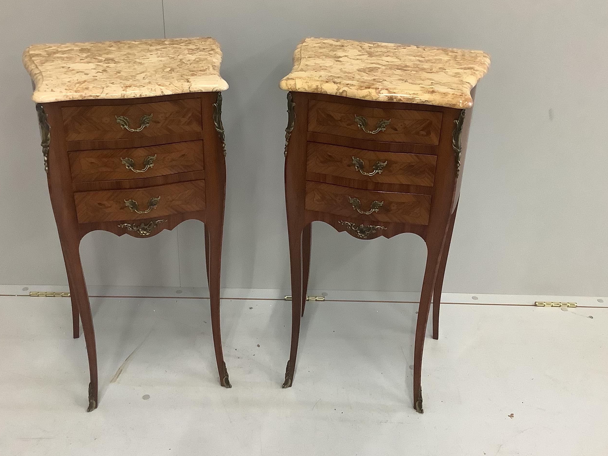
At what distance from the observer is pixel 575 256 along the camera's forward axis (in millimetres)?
2163

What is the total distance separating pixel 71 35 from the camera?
1.82 m

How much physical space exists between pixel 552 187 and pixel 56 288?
1.73m

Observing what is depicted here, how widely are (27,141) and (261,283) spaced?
2.96ft

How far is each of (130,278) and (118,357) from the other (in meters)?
0.35

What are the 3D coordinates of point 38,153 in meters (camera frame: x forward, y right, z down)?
(1.98, -0.86, -0.24)

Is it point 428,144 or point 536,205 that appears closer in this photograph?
point 428,144

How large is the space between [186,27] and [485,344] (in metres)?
1.36

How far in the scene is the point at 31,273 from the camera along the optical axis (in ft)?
7.12

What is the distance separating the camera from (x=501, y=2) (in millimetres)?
1785

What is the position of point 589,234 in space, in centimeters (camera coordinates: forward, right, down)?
(213, 97, 2)

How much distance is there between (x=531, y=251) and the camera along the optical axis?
2154 mm

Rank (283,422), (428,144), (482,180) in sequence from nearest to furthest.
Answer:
1. (428,144)
2. (283,422)
3. (482,180)

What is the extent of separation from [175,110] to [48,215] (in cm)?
88

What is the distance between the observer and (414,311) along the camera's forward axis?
2.14 m

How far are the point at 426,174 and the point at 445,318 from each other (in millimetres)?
800

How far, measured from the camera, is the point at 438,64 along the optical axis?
154cm

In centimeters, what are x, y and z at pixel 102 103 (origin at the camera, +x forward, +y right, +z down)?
(138, -45, -28)

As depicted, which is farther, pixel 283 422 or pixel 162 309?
pixel 162 309

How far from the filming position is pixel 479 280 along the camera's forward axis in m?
2.21

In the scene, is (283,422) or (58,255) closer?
(283,422)

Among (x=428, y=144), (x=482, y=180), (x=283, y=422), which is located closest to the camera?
(x=428, y=144)

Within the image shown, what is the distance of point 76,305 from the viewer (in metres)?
1.93
